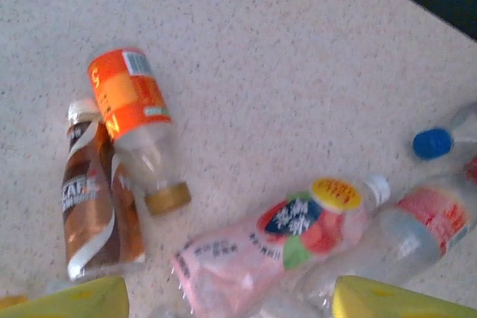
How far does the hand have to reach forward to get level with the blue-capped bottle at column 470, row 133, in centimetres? About 25.4 centimeters
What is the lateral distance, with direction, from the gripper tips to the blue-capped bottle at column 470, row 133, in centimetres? 24.8 centimeters to the right
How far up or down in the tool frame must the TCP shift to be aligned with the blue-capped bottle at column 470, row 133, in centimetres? 4.5 centimeters down
